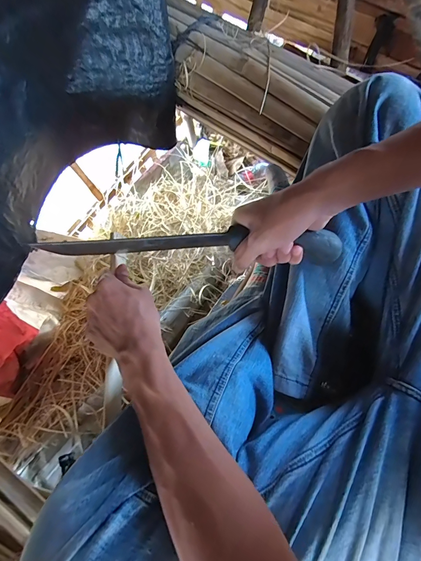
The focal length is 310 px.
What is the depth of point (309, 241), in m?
0.38
